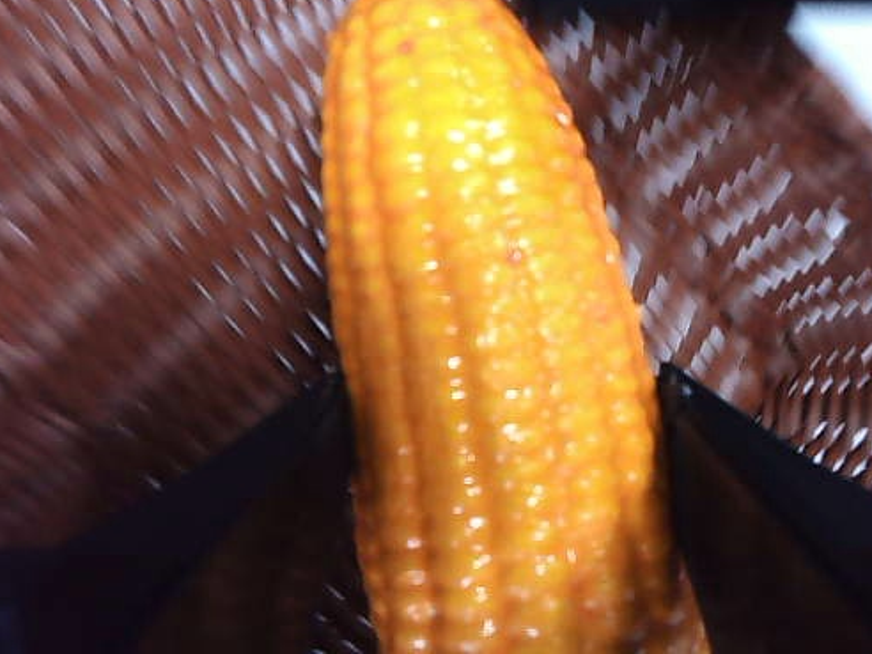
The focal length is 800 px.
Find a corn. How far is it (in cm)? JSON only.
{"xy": [484, 318], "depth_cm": 14.1}
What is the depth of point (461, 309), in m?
0.141
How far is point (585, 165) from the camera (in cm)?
17.2
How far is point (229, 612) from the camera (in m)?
0.106
